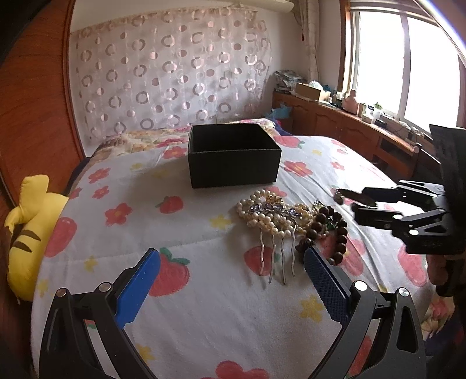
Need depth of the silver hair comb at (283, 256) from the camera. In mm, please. 170 millimeters.
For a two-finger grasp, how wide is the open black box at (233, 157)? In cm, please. 12.5 centimeters.
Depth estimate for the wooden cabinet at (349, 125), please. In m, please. 1.158 meters.
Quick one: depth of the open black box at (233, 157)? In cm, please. 23.0 centimeters.
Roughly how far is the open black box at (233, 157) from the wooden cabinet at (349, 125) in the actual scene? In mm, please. 1444 millimeters.
